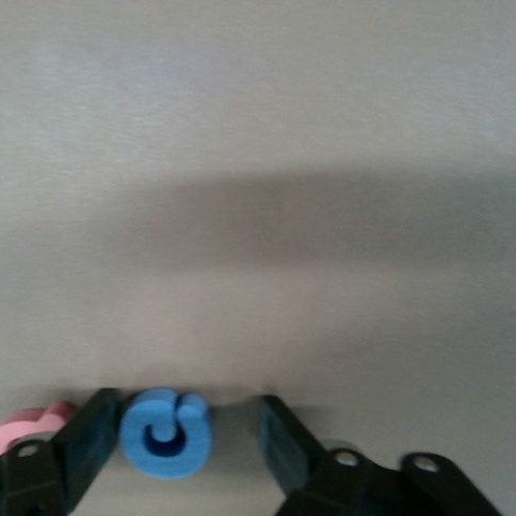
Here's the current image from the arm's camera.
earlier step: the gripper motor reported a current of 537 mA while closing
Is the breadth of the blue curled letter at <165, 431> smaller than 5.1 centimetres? yes
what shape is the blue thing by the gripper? a rounded curl, like a spiral
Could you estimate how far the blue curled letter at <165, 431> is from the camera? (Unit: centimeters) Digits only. 14.0
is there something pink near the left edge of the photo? yes, there is
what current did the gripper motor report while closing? it reported 537 mA.
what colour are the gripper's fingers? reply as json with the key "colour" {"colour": "black"}
